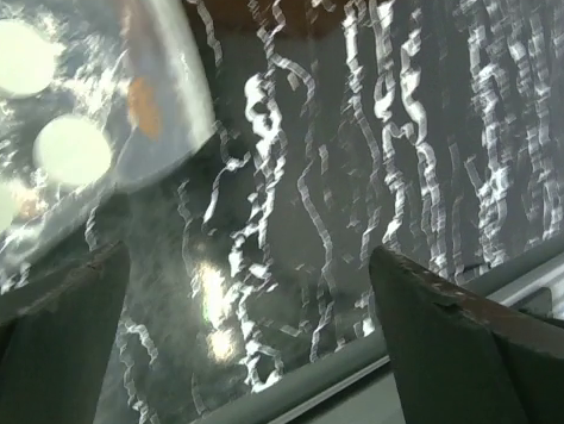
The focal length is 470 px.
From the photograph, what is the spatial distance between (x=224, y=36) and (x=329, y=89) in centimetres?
9.5

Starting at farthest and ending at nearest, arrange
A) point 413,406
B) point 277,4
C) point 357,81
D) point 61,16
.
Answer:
point 357,81 → point 277,4 → point 61,16 → point 413,406

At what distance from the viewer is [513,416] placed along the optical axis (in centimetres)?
6.9

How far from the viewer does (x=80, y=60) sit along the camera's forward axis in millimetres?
223

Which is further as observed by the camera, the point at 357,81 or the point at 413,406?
the point at 357,81

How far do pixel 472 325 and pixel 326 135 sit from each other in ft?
0.863

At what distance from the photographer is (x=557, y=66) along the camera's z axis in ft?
2.042

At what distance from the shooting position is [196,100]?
0.268 m

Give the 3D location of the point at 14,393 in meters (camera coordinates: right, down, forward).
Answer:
(-0.047, 0.032, 0.079)

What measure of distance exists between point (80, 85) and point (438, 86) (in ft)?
1.082

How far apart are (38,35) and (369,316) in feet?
0.989

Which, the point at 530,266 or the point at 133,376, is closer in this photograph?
the point at 133,376

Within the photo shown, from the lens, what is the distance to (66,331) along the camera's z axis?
10.0 cm

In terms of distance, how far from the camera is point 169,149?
0.846 ft

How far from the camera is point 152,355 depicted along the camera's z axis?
0.839ft

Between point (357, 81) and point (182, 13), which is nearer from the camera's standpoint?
point (182, 13)

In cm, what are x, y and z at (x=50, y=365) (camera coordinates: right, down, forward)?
(-4.7, 3.1, 9.3)

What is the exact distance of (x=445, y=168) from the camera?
1.468 ft

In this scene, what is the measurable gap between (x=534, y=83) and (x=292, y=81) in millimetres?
404

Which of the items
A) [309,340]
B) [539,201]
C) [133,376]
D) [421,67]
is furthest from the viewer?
[539,201]

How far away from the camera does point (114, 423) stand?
24.3 cm

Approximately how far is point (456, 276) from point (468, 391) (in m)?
0.408

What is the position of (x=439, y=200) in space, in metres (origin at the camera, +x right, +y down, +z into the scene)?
(0.147, -0.011, 0.441)
